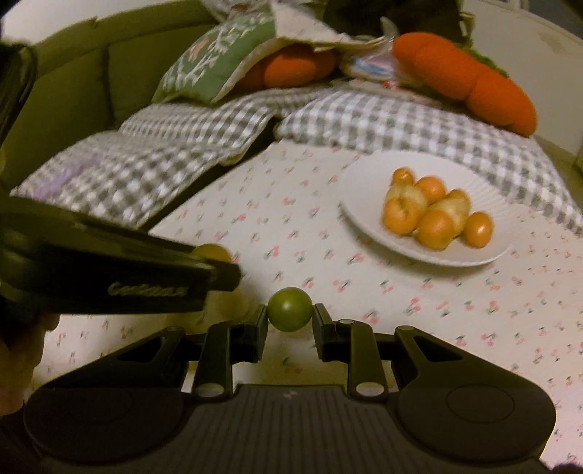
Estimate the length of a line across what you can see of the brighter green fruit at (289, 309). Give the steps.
Actual size: about 2.3 cm
Opposite edges: (280, 290), (299, 329)
Size in the image = sqrt((299 - 280)^2 + (329 - 290)^2) = 43 px
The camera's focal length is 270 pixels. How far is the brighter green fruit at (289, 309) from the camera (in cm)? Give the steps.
Distance = focal length * actual size / size in the image = 270 * 2.3 / 43 = 14.4 cm
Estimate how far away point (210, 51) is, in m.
0.447
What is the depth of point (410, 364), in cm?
6.7
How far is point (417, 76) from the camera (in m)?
0.454
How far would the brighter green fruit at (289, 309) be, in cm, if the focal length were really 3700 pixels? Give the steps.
Distance = focal length * actual size / size in the image = 3700 * 2.3 / 43 = 197.9 cm
